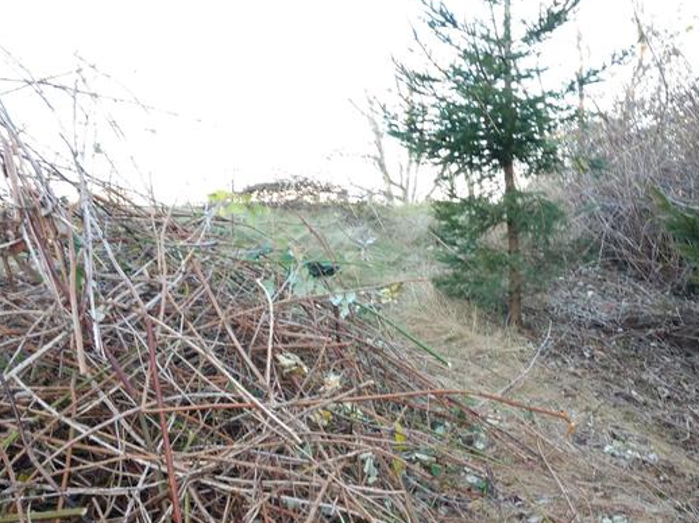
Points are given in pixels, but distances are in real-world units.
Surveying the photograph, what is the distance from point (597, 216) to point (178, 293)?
5.30m

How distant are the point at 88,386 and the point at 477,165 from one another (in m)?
3.75

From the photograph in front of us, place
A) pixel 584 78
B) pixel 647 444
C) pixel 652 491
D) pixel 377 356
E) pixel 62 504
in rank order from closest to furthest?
pixel 62 504, pixel 377 356, pixel 652 491, pixel 647 444, pixel 584 78

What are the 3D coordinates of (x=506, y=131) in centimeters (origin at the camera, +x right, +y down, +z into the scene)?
(111, -92, 475)

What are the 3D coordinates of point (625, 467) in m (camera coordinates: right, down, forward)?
(1.39, 1.04, 3.40)

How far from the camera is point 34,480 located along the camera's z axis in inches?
65.2

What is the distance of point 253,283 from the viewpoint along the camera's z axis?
2546 mm

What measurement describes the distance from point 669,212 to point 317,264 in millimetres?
1663

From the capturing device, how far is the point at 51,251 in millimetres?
1968

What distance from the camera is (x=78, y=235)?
2.05m

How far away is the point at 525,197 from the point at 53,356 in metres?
3.84

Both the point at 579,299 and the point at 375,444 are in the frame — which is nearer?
the point at 375,444

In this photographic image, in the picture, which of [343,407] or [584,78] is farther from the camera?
[584,78]

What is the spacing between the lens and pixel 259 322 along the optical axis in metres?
2.25

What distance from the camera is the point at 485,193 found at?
511 centimetres

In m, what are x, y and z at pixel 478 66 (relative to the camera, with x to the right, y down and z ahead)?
(0.91, -1.38, 4.75)

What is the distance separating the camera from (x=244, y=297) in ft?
8.08

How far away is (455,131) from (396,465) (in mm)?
3134

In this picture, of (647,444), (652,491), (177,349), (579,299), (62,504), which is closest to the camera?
(62,504)

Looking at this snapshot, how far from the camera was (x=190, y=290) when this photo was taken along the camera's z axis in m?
2.34

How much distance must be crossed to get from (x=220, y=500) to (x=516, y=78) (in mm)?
3859

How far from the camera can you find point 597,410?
4070 mm

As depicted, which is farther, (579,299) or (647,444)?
(579,299)
